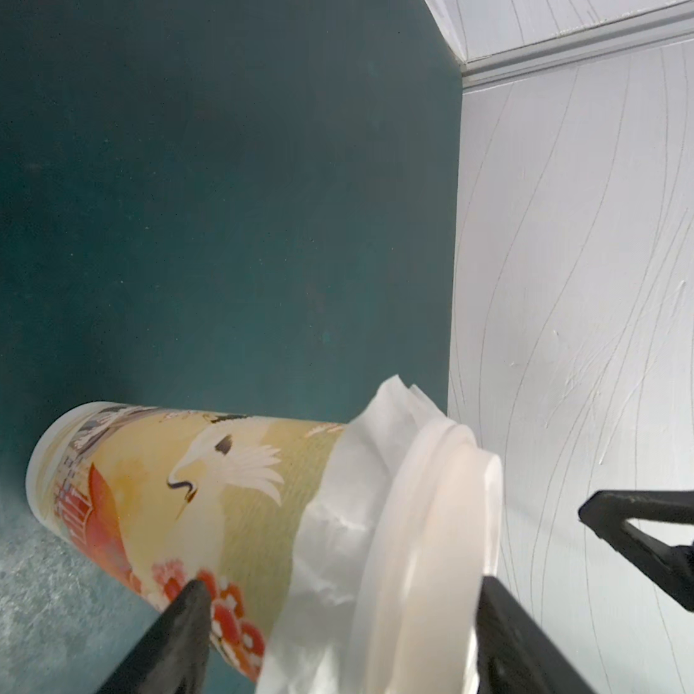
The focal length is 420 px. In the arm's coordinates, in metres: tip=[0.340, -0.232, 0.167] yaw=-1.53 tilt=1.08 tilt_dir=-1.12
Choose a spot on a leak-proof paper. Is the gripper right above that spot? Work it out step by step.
Leak-proof paper: pixel (331, 525)
Going straight down, the gripper lands at: (341, 610)
Offset right in the picture: about -0.002 m
Offset up in the picture: about 0.019 m
Picture right, in the arm's axes = (cos(yaw), sin(yaw)) = (cos(-1.53), sin(-1.53)) = (0.041, -0.999)
Picture up, in the arm's axes = (-sin(yaw), cos(yaw)) = (0.999, 0.041)
Move = offset right * picture right + offset up * picture up = -0.002 * (0.041, -0.999) + 0.019 * (0.999, 0.041) = (0.019, 0.003) m
Target = tip + move = (0.340, -0.232) + (0.019, 0.003) = (0.359, -0.229) m
Length of the move = sqrt(0.019^2 + 0.003^2) = 0.019 m
Lined up (within 0.02 m)? 0.019 < 0.02, so yes
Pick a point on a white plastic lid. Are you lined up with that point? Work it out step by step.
White plastic lid: pixel (434, 525)
Going straight down, the gripper lands at: (341, 610)
Offset right in the picture: about 0.007 m
Offset up in the picture: about 0.020 m
Picture right, in the arm's axes = (cos(yaw), sin(yaw)) = (cos(-1.53), sin(-1.53)) = (0.041, -0.999)
Picture up, in the arm's axes = (-sin(yaw), cos(yaw)) = (0.999, 0.041)
Move = offset right * picture right + offset up * picture up = 0.007 * (0.041, -0.999) + 0.020 * (0.999, 0.041) = (0.020, -0.006) m
Target = tip + move = (0.340, -0.232) + (0.020, -0.006) = (0.360, -0.238) m
Length of the move = sqrt(0.020^2 + (-0.006)^2) = 0.021 m
Lined up (within 0.02 m)? 0.021 >= 0.02, so no
